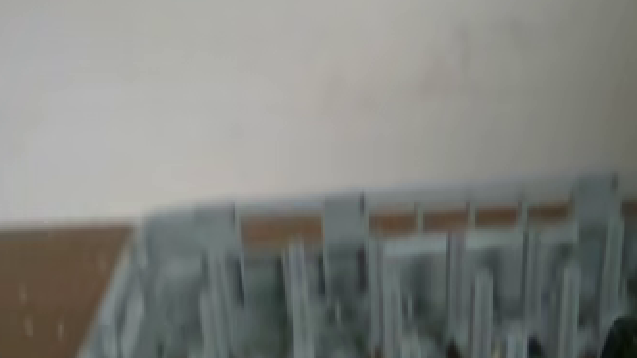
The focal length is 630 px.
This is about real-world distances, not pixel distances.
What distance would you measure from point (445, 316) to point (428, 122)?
241 mm

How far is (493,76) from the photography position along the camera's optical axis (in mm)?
620

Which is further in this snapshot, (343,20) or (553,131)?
(553,131)

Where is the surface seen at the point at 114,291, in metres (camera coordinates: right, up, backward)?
(-0.120, -0.066, -0.370)

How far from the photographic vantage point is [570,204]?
1.583 feet

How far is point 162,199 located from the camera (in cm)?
67.3

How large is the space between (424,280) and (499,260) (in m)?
0.06

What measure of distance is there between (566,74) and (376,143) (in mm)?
199

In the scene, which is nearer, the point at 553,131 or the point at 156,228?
the point at 156,228

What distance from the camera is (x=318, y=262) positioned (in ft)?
1.61

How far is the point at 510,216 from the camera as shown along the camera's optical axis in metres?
0.48

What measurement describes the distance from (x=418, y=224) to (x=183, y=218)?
0.576 feet

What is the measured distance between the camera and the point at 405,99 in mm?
630

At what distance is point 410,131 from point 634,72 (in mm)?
224

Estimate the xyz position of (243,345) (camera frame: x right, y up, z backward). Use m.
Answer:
(-0.054, -0.118, -0.460)

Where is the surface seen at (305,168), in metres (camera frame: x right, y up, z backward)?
(-0.015, 0.012, -0.660)

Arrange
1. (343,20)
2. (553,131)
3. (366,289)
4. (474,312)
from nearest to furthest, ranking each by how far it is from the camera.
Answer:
(474,312)
(366,289)
(343,20)
(553,131)

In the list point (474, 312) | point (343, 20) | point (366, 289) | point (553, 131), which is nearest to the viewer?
point (474, 312)

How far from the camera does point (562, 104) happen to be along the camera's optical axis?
2.072 ft

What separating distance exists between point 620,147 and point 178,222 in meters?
0.46

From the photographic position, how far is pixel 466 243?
48.4 centimetres

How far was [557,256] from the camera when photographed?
49.7 cm

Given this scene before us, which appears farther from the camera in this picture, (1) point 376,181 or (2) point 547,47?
(1) point 376,181
